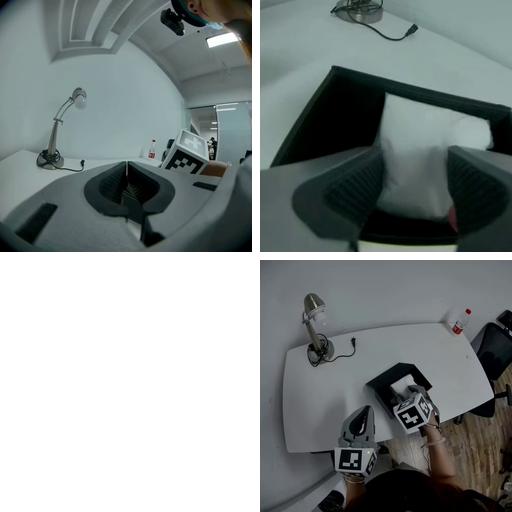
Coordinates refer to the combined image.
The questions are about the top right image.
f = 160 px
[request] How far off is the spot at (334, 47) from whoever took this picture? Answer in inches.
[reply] 12.4 in
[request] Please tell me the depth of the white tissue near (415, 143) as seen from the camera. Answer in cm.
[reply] 12.4 cm
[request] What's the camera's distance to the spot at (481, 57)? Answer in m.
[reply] 0.374 m
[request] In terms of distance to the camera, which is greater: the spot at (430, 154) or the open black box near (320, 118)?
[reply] the open black box near (320, 118)
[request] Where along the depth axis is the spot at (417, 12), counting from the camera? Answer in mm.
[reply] 420 mm
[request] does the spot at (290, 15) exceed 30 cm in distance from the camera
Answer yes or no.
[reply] yes
